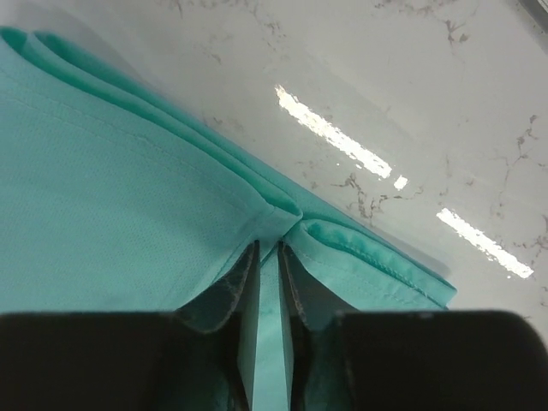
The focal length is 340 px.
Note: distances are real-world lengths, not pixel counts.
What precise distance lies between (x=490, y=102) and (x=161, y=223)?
151 mm

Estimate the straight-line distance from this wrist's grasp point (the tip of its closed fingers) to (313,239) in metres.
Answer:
0.02

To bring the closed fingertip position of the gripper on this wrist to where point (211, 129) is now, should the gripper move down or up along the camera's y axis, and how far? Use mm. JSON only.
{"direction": "up", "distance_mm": 52}

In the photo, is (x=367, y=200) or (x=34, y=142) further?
(x=367, y=200)

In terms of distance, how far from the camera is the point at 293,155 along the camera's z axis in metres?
0.14

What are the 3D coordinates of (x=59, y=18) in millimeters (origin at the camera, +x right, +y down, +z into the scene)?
(-73, -65, 114)

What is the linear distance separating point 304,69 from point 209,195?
0.06 meters

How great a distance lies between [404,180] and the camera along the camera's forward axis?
0.15m

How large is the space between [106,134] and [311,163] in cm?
8.3

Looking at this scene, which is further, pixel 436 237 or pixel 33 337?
pixel 436 237

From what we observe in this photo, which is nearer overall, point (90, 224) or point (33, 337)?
point (33, 337)

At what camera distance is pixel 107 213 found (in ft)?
0.46

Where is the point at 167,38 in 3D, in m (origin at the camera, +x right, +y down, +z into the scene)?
(-0.038, -0.061, 0.120)

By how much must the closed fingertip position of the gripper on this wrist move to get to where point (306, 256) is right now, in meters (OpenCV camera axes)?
(0.018, 0.002, 0.006)

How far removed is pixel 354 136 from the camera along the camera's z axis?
0.464 ft

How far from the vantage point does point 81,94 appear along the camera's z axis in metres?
0.12

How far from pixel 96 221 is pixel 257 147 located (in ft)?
0.25

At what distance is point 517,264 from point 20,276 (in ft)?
0.82

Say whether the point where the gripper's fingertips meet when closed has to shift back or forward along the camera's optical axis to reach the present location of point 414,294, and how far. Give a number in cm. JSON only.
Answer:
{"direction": "forward", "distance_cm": 2.1}

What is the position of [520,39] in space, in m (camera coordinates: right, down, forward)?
(0.099, -0.067, 0.133)

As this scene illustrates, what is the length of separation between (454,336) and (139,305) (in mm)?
158

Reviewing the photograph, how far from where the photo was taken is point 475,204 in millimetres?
162

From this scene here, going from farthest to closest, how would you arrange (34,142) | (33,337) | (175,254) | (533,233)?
(533,233) > (175,254) > (34,142) > (33,337)

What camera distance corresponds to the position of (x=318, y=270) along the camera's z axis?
0.16 m

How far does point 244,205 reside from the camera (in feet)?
0.47

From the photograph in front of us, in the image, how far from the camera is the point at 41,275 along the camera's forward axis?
150 mm

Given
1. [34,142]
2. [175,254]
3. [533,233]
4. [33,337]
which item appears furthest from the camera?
[533,233]
